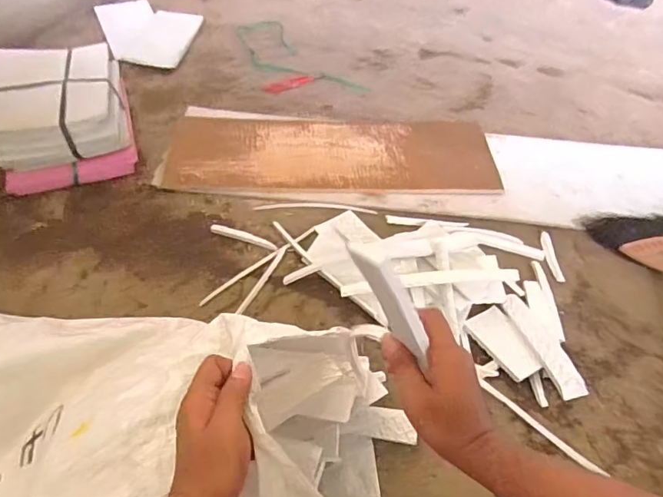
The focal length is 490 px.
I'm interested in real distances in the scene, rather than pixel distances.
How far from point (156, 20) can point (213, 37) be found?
185mm

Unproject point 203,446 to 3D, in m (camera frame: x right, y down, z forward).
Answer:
(-0.102, 0.158, 0.389)

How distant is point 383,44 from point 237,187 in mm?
543

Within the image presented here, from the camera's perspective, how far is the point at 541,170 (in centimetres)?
103.7

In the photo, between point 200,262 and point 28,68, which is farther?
point 28,68

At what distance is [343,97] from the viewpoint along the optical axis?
1.127 meters

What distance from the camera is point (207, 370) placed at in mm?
428

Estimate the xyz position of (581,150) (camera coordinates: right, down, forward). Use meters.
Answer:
(0.546, -0.216, 1.101)

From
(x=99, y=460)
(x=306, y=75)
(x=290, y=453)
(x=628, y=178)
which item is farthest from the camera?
(x=306, y=75)

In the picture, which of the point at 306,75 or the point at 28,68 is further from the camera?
the point at 306,75

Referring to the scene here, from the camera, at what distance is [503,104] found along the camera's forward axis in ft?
3.702

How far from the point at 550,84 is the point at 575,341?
0.603m

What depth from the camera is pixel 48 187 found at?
0.940 m

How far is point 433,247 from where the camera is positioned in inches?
34.19

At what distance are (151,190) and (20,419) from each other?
497 mm

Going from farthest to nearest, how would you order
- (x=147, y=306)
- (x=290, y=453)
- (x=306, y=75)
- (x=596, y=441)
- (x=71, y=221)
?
(x=306, y=75) → (x=71, y=221) → (x=147, y=306) → (x=596, y=441) → (x=290, y=453)

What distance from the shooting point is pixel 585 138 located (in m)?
1.131

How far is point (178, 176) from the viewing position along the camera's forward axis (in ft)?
3.247

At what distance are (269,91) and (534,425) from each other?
0.873 metres

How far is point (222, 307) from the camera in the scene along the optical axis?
0.830 meters

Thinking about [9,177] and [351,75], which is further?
[351,75]

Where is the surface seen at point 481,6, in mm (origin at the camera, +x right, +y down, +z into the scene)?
(397, -644, 1327)

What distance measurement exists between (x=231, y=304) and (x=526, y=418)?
1.610ft
